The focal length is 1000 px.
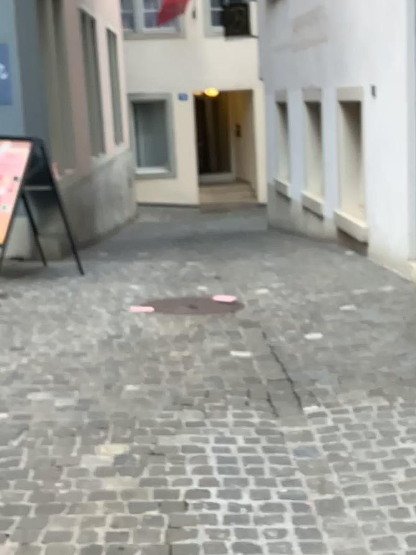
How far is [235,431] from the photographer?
4096mm

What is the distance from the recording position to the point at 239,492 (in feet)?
11.6

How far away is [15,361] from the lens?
16.5 feet

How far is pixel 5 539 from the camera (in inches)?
126

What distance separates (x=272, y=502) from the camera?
346cm
